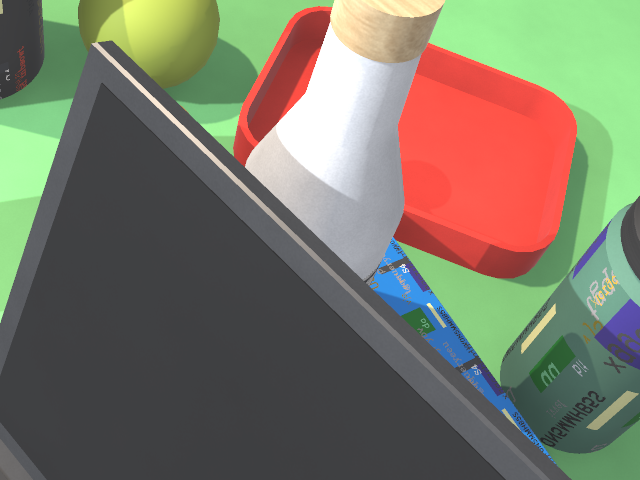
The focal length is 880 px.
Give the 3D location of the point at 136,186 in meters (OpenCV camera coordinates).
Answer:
(-0.057, -0.017, 0.272)

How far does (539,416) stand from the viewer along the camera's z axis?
1.370 ft

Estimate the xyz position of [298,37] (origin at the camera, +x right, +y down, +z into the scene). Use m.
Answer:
(-0.014, -0.128, 0.557)

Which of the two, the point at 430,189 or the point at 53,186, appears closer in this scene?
the point at 53,186

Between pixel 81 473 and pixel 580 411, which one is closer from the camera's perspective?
pixel 81 473

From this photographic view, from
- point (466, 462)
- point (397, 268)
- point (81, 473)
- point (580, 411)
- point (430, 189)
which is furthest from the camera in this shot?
point (430, 189)

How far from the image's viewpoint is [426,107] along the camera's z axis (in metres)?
0.552

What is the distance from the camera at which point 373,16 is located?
239mm

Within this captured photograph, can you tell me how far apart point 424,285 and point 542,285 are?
10.2 centimetres

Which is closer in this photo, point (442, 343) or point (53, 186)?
point (53, 186)

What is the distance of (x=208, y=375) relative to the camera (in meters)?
0.277

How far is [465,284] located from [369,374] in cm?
25.4

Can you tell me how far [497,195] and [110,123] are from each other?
30.3 cm

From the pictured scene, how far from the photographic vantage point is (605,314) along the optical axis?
35.6cm

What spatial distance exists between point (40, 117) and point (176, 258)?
25.4 cm

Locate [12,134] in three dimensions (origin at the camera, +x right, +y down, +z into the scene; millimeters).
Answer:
(-167, -57, 477)

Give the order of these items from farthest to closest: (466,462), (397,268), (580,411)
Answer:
(397,268), (580,411), (466,462)

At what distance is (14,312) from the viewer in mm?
335

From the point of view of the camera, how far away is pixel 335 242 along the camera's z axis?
11.80 inches

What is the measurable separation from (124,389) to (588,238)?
1.041 ft

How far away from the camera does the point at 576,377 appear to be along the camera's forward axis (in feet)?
1.264

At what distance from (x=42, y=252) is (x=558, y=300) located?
0.724ft

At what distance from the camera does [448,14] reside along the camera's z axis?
616 mm
